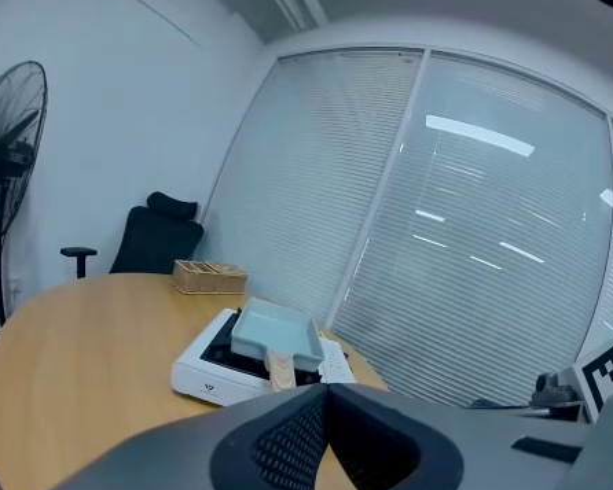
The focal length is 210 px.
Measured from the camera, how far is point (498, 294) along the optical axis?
0.556 metres

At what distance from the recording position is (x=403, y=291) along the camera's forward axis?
726 mm

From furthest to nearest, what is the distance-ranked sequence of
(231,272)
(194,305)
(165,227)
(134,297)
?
(165,227)
(231,272)
(194,305)
(134,297)

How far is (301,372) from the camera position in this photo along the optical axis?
12.06 inches

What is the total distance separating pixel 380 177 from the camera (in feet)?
2.813

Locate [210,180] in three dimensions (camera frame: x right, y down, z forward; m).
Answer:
(-0.631, -0.441, 1.335)

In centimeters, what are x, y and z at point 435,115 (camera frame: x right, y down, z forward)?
(56.1, -61.3, 79.5)

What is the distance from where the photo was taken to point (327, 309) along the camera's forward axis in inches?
33.42

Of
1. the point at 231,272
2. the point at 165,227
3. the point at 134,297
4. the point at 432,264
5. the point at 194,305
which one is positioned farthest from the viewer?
the point at 165,227

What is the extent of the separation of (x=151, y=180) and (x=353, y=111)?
116.7 centimetres

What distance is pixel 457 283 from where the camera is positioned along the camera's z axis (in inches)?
25.15

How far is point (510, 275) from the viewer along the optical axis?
547mm

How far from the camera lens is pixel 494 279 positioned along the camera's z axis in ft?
1.885

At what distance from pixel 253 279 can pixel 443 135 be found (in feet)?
3.650

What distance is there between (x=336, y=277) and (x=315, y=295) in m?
0.123

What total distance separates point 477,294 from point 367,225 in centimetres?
50.3

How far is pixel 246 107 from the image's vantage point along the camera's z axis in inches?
53.89

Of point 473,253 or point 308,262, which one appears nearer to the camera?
point 473,253

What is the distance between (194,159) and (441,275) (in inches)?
58.44

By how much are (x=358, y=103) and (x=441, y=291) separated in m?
0.987

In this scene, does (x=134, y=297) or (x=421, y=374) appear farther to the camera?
(x=421, y=374)

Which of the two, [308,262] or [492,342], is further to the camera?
[308,262]

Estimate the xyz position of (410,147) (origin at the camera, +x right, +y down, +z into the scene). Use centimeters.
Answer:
(43.6, -43.8, 81.9)
